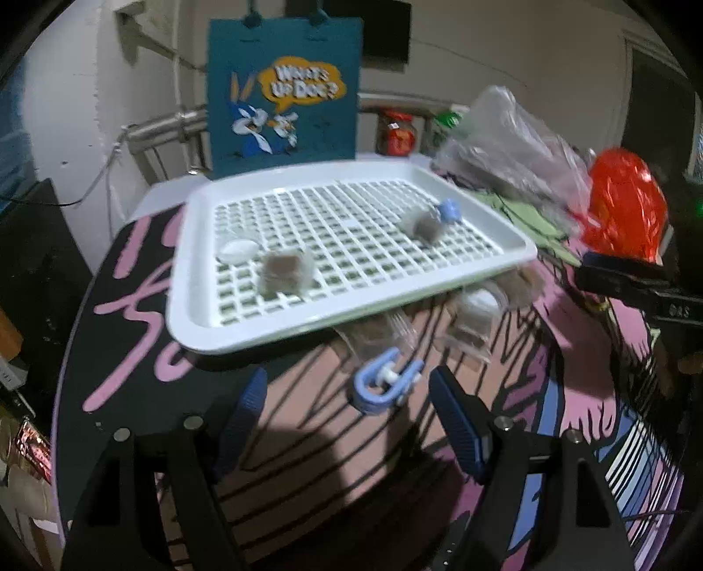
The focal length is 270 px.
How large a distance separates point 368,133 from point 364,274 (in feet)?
5.14

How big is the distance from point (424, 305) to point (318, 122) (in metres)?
0.38

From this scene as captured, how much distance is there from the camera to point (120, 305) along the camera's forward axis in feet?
0.59

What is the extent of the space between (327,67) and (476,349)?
471 mm

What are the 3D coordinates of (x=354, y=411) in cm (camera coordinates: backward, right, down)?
(-14.2, 0.3, 6.4)

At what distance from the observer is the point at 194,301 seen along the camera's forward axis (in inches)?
6.18

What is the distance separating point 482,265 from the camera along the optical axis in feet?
0.60

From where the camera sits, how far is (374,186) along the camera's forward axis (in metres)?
0.35

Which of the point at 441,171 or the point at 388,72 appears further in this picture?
the point at 388,72

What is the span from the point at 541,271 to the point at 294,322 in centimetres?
27.9

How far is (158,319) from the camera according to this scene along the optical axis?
0.573 ft

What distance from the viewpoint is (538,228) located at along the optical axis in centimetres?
33.0

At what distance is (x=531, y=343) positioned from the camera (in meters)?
0.18

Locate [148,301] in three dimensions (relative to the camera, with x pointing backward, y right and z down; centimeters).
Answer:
(-18.7, -17.3, 0.4)

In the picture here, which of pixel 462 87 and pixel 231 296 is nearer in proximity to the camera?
pixel 231 296

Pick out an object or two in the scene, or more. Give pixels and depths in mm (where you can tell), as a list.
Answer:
- teal cartoon tote bag [284, 88]: 339 mm
- light-blue clip [385, 387]
- white slatted tray [308, 327]: 142 mm
- red bag [624, 207]
- white round lid [237, 251]: 222 mm

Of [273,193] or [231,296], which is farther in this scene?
[273,193]

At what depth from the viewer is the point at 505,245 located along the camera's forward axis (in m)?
0.25
